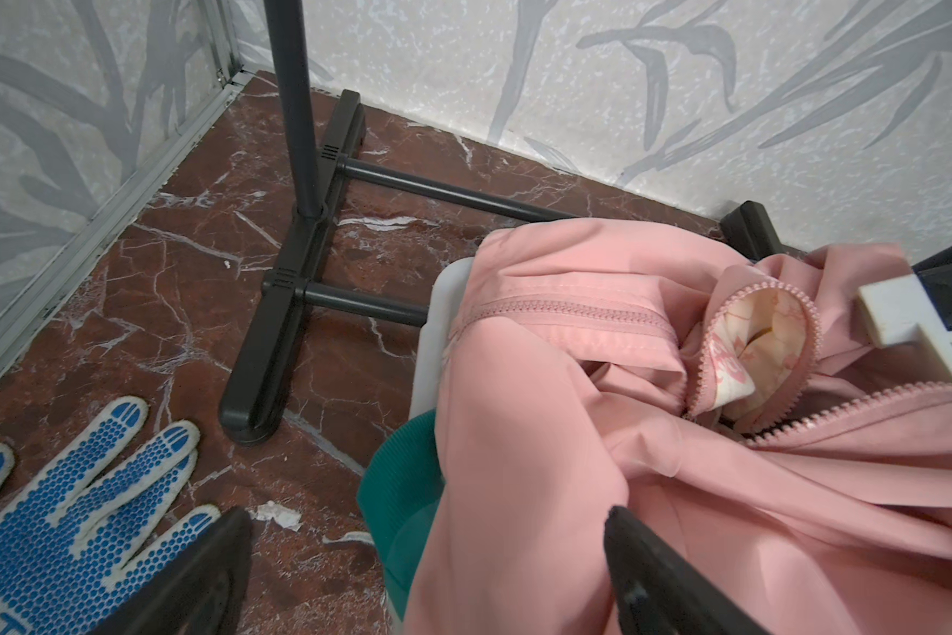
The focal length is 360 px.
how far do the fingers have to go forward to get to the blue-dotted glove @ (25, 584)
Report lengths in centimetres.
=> 6.1 centimetres
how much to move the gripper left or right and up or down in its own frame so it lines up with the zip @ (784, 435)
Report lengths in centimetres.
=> right: 17.0 centimetres / down: 3.7 centimetres
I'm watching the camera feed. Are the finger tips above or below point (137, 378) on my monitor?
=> below
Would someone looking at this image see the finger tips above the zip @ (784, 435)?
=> no
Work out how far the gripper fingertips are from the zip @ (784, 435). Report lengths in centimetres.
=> 18.8 centimetres
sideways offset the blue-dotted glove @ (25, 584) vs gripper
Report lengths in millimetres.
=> left: 236 millimetres
